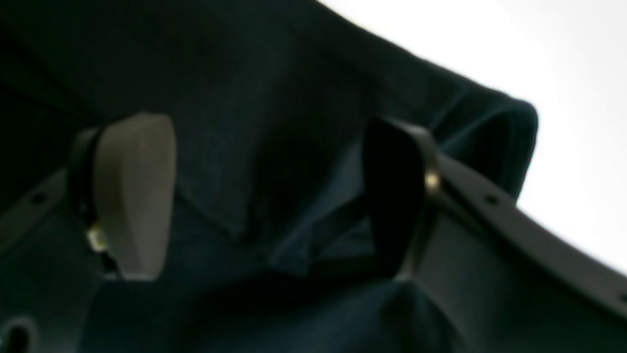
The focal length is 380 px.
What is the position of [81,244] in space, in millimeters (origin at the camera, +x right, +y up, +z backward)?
(-48, -14, -74)

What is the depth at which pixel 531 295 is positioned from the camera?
0.216 feet

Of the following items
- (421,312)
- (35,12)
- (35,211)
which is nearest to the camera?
(35,211)

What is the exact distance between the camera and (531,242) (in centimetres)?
6.9

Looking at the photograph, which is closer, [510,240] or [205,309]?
[510,240]

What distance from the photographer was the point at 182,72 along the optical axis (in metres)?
0.139

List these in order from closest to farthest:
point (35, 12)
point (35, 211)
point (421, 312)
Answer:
point (35, 211) → point (35, 12) → point (421, 312)

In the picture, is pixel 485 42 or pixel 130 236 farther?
pixel 485 42

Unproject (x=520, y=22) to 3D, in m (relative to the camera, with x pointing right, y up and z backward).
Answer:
(0.113, 0.086, -0.225)

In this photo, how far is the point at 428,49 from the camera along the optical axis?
0.196m

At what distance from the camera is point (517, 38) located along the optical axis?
0.224 meters

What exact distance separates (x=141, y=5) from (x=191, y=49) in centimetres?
2.4

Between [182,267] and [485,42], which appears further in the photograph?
[485,42]

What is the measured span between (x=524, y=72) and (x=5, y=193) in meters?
0.254

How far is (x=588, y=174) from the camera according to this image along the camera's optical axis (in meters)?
0.253

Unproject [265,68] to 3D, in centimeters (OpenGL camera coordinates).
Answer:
(-2.0, 4.3, -15.1)

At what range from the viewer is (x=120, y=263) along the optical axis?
0.257 feet

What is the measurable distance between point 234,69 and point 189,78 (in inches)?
0.72

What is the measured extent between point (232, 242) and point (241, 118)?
0.159 feet

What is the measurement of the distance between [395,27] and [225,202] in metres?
0.118

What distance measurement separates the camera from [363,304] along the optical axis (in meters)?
0.171

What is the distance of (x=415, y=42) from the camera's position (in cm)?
19.3

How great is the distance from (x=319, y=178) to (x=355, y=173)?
0.046 feet
